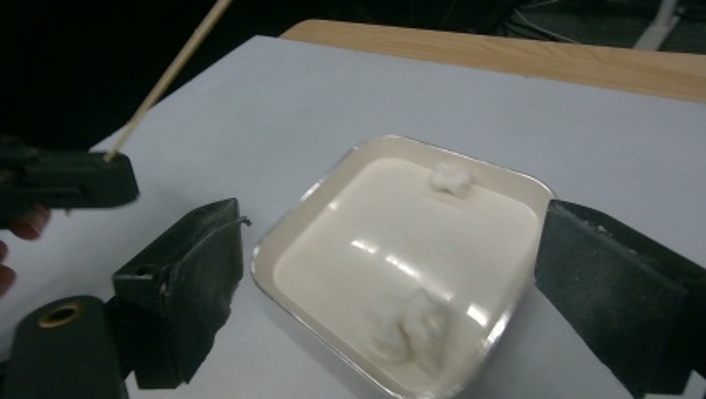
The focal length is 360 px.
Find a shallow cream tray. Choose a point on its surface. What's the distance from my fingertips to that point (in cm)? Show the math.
Where the fingertips would meet: at (380, 220), depth ≈ 11.2 cm
Shallow cream tray: at (378, 236), depth ≈ 24.1 cm
Forward = object depth − fingertip depth = 24.1 − 11.2 = 12.9 cm
Right of the fingertips ≈ 0.9 cm
Down from the fingertips ≈ 1.9 cm
Straight-line distance = √(forward² + right² + down²) = √(12.9² + 0.9² + 1.9²) = 13.1 cm
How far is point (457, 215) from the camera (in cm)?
23.6
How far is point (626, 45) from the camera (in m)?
1.317
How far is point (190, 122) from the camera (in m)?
0.419
